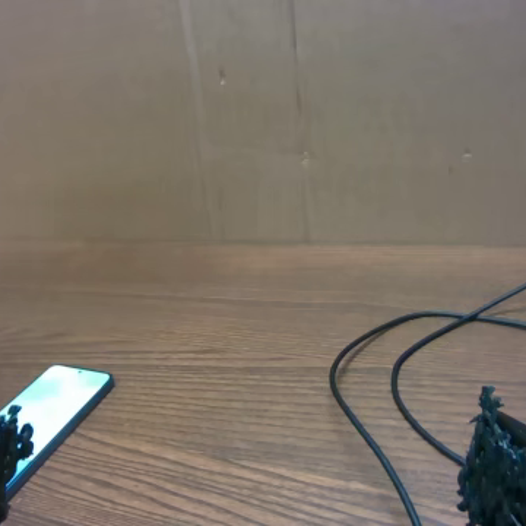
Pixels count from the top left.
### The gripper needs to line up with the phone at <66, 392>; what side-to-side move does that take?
15.9 cm to the left

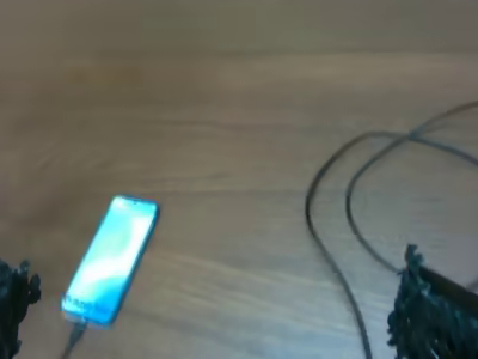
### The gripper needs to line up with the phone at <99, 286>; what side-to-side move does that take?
14.2 cm to the left

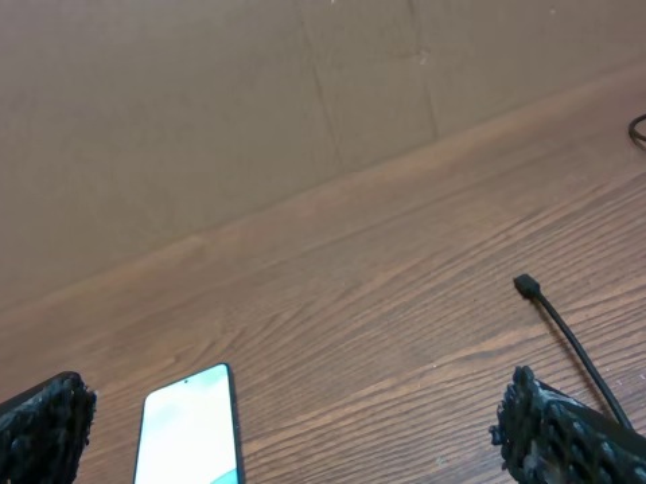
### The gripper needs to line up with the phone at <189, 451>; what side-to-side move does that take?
7.7 cm to the left

